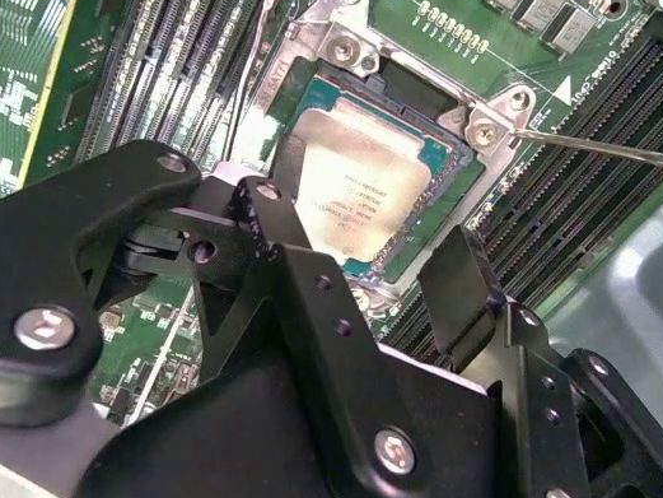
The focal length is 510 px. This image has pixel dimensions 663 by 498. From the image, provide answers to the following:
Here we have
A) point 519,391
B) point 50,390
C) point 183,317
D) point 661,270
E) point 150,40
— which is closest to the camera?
point 50,390

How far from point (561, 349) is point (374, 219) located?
0.270ft

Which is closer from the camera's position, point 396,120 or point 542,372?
point 542,372

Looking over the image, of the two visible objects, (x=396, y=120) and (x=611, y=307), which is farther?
(x=611, y=307)

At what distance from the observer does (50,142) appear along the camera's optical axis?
0.125 m

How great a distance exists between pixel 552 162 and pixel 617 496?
3.74 inches

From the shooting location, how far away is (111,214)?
82 millimetres

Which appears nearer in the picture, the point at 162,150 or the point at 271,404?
the point at 271,404

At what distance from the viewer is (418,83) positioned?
14.0 centimetres

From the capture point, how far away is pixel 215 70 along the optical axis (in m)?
0.138

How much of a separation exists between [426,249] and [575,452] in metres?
0.096

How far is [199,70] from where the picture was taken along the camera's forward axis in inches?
5.44

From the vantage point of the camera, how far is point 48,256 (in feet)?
0.225

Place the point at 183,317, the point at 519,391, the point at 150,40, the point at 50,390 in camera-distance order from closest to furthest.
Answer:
1. the point at 50,390
2. the point at 519,391
3. the point at 150,40
4. the point at 183,317

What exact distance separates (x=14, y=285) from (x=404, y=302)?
5.44 inches

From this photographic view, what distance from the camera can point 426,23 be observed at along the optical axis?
0.132m

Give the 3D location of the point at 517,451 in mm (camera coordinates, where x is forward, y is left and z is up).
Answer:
(75, -28, -30)

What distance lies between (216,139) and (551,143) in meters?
0.097

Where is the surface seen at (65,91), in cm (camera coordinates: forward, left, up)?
(11.8, 6.3, 3.7)

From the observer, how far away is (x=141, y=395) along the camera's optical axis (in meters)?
0.210

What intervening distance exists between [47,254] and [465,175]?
0.118 m

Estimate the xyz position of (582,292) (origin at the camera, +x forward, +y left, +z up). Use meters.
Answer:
(0.178, -0.090, -0.015)

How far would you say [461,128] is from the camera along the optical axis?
14.6 cm
